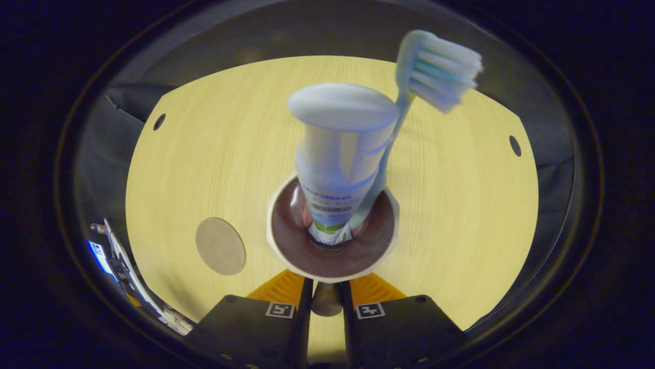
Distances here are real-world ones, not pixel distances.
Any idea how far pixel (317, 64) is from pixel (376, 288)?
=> roughly 13.8 inches
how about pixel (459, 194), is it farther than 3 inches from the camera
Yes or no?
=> yes
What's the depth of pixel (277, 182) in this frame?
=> roughly 7.7 inches
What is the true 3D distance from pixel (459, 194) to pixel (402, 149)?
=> roughly 4.3 inches
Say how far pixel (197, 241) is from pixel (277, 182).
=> roughly 6.7 inches
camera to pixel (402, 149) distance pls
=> roughly 7.7 inches
